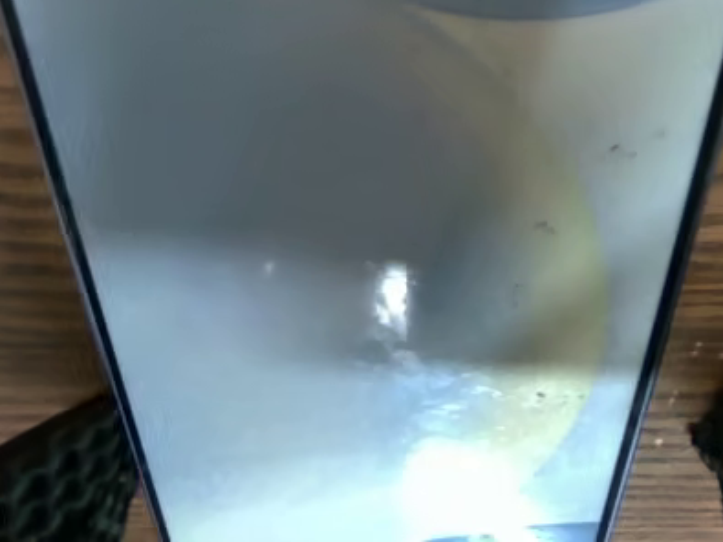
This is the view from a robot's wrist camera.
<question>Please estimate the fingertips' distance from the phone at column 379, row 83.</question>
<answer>2.2 inches away.</answer>
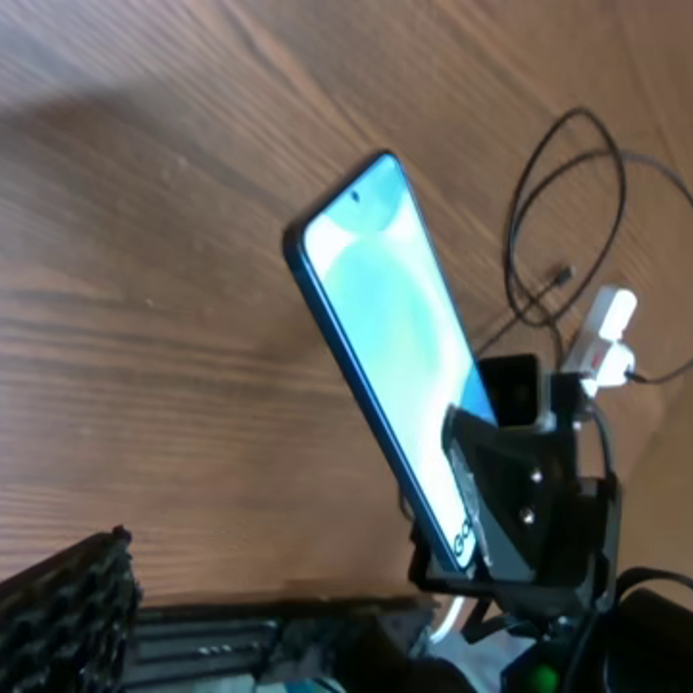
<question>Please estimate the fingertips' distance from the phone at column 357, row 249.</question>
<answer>5.2 inches away.</answer>
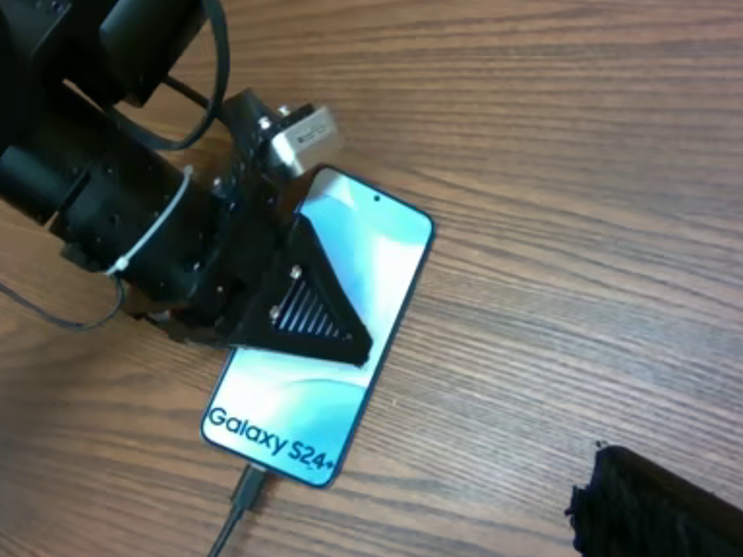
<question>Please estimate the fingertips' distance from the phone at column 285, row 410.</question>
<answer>9.5 inches away.</answer>
